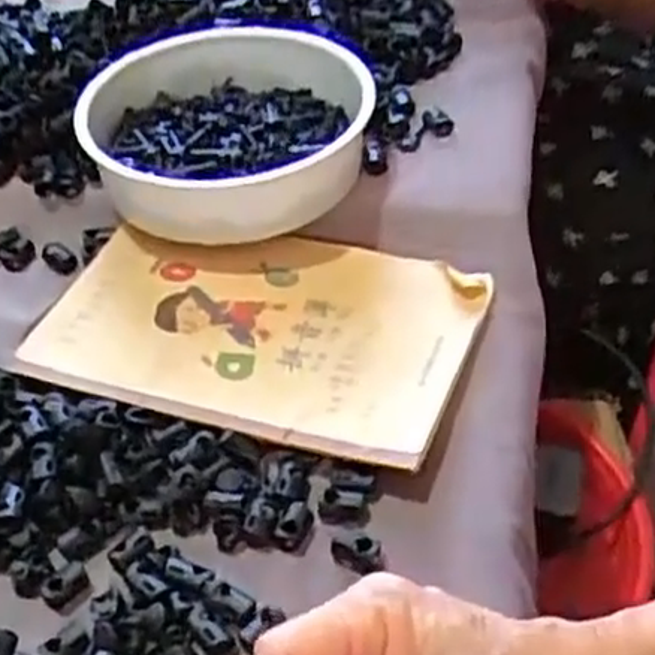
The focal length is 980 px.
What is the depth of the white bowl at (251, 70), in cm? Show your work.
Edges: (73, 117), (372, 117)
Real size: about 17.0 cm
Apparent size = 372 - 73 = 299 px
Depth = focal length * real size / apparent size = 980 * 17.0 / 299 = 55.7 cm
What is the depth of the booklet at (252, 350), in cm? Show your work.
Edges: (68, 287), (460, 377)
Real size: about 20.2 cm
Apparent size = sqrt((460 - 68)^2 + (377 - 287)^2) = 402 px
Depth = focal length * real size / apparent size = 980 * 20.2 / 402 = 49.2 cm
